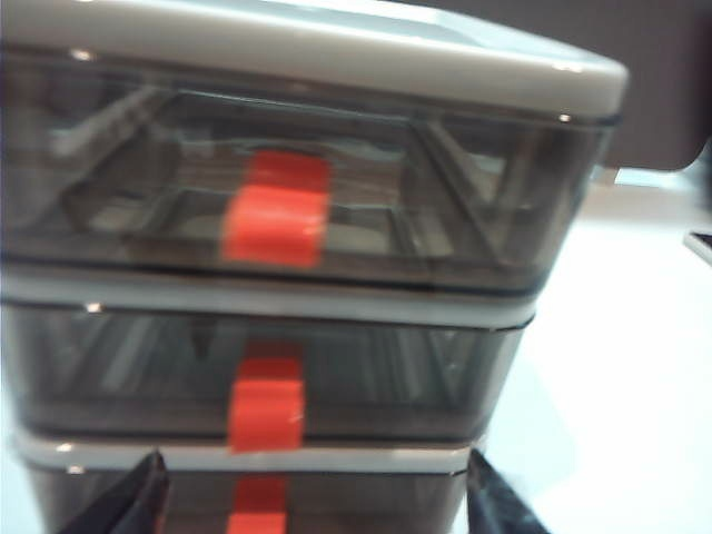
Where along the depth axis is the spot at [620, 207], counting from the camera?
about 54.0 centimetres
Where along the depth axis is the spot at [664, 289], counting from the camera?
about 37.8 centimetres
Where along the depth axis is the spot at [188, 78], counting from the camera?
about 8.5 centimetres
